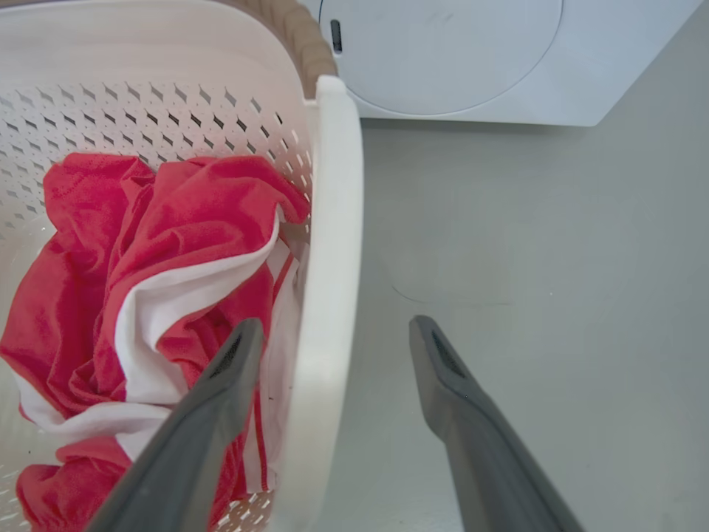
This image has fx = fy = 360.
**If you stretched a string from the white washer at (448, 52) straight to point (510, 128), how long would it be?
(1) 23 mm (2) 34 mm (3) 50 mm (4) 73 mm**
4

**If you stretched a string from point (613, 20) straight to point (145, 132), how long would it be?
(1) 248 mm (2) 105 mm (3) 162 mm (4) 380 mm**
1

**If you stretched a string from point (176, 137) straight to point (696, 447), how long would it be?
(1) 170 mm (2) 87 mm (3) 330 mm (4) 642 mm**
3

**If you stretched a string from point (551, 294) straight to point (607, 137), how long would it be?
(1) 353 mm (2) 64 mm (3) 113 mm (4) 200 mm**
3

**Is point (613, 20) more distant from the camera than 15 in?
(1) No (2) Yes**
1

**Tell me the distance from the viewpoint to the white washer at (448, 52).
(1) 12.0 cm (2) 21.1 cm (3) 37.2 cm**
2

